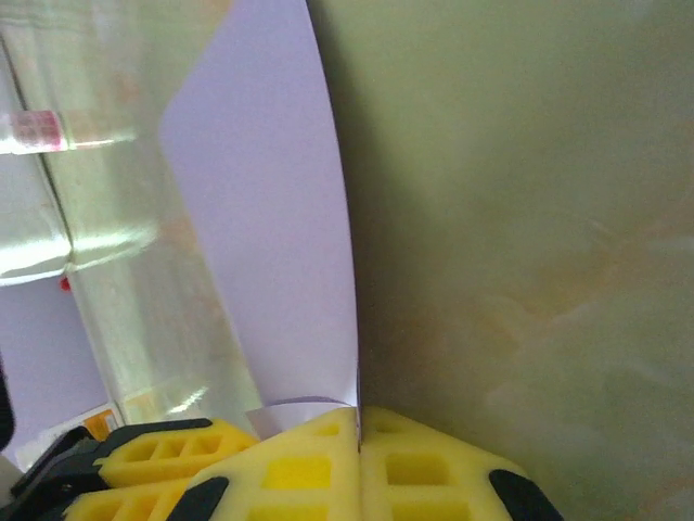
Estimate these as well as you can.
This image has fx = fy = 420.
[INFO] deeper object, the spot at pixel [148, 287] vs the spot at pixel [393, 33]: the spot at pixel [148, 287]
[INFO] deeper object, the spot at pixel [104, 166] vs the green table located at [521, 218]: the spot at pixel [104, 166]
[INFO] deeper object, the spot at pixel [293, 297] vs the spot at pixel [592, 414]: the spot at pixel [293, 297]
